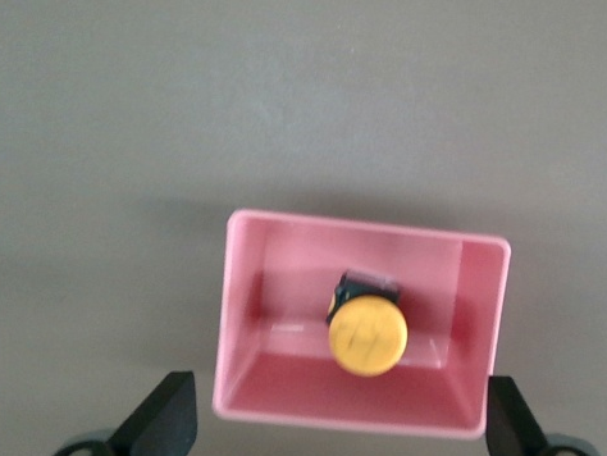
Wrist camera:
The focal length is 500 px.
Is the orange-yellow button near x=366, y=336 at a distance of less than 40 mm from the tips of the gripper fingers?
no
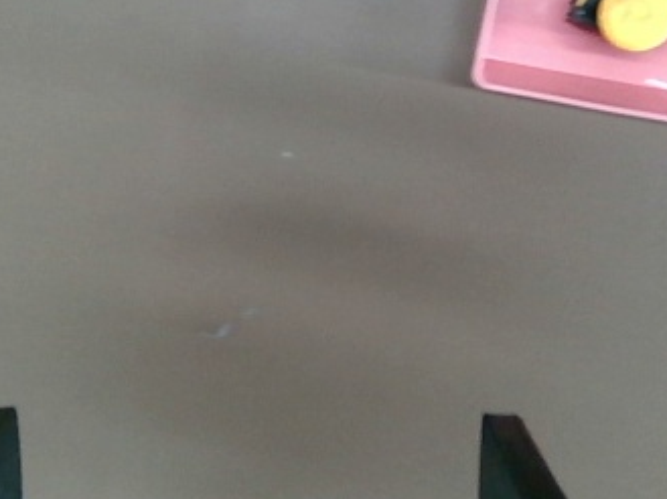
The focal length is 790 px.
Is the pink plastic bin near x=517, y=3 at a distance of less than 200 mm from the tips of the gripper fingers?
no
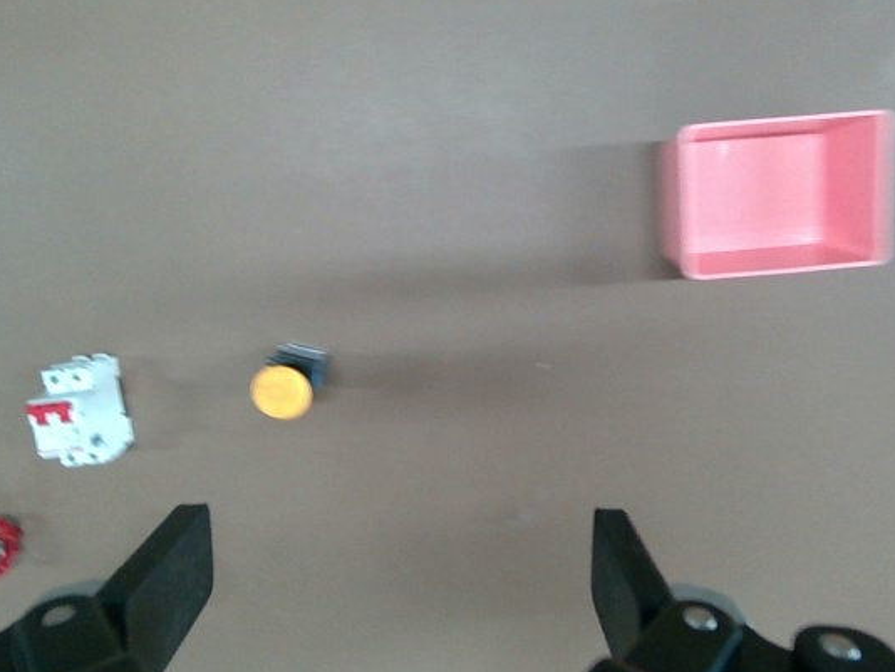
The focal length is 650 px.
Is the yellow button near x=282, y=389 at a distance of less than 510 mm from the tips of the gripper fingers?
yes
